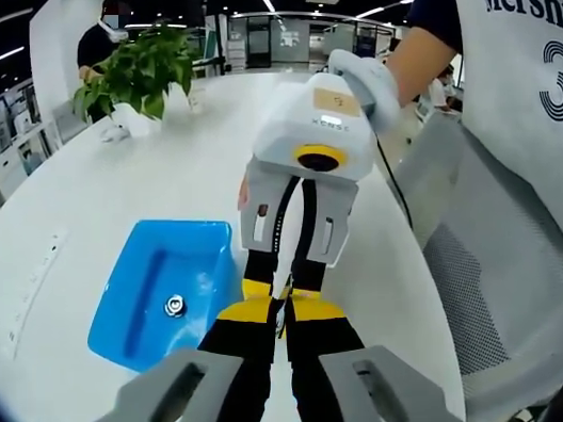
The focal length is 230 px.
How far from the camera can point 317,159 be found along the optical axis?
4.74 inches

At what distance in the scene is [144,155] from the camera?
47.4cm

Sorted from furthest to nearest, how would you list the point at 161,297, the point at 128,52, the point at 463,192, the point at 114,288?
the point at 128,52 → the point at 463,192 → the point at 161,297 → the point at 114,288

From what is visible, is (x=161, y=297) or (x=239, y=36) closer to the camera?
(x=161, y=297)

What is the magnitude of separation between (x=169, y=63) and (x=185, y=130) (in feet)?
0.67

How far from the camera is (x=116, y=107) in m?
0.47

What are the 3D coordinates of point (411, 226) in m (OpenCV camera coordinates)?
(0.206, 0.028, 0.317)

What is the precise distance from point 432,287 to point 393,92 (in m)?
0.23

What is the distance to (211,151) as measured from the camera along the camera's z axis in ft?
1.55

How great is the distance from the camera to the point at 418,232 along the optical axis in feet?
1.05

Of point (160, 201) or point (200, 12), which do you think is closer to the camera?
point (160, 201)

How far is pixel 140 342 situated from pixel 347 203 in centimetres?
24.2

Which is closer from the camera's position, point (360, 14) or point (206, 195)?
point (206, 195)

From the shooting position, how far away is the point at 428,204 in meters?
0.32

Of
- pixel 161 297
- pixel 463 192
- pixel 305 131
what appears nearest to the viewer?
pixel 305 131

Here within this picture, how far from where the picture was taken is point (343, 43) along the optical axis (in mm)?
4660

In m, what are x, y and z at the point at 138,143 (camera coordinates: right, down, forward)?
(-0.415, -0.189, 0.534)

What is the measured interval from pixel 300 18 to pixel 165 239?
21.547ft

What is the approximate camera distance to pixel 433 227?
0.985 feet

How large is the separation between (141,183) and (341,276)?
0.39 metres

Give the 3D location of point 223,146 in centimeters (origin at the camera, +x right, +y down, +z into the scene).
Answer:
(-13.4, -14.7, 49.0)

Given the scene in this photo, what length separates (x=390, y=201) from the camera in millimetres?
344

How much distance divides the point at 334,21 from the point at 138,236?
6.66 metres
